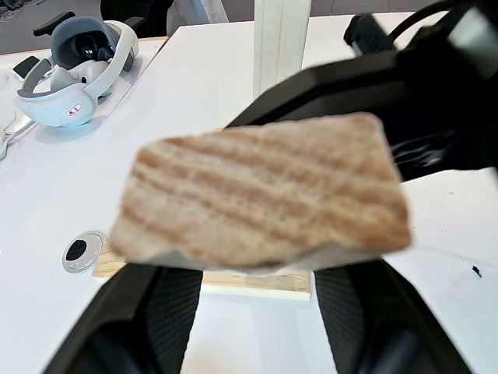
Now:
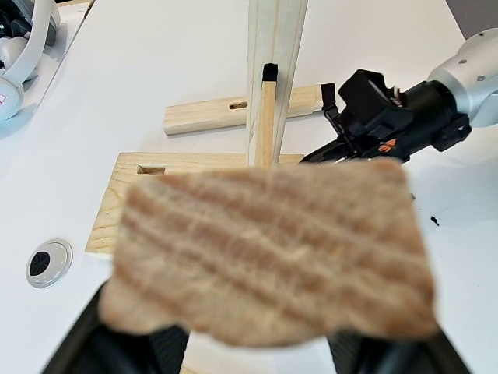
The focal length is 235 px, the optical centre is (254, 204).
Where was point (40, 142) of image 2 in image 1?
[101, 146]
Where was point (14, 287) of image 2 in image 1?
[48, 269]
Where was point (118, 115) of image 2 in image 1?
[171, 132]
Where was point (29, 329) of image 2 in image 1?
[51, 310]
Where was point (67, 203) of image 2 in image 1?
[112, 201]
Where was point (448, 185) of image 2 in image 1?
[493, 234]
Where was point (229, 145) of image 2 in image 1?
hidden
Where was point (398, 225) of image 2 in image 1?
on the gripper
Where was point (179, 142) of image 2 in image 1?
hidden
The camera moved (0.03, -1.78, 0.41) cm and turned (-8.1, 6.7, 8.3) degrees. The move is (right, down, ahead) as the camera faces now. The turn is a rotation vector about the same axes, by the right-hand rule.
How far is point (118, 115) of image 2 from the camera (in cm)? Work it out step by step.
In image 1: (171, 132)
Lens distortion: small
Corrected for the turn = (171, 132) rotated by (8.1, -6.7, -8.3) degrees = (120, 105)
Disparity in y = 105 − 115 = -10 px
Pixels from centre = 105 − 204 = -99 px
Depth = (focal length × move down − pixels from centre × move ahead) / disparity = (235 × (-1.78) − (-99) × 0.41) / (-10) = (-418.3 − (-40.59)) / (-10) = -377.71 / (-10) = 37.8 cm
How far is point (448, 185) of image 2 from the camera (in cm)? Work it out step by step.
In image 1: (493, 234)
Lens distortion: small
Corrected for the turn = (493, 234) rotated by (8.1, -6.7, -8.3) degrees = (443, 170)
Disparity in y = 170 − 185 = -15 px
Pixels from centre = 170 − 204 = -34 px
Depth = (focal length × move down − pixels from centre × move ahead) / disparity = (235 × (-1.78) − (-34) × 0.41) / (-15) = (-418.3 − (-13.94)) / (-15) = -404.36 / (-15) = 27.0 cm
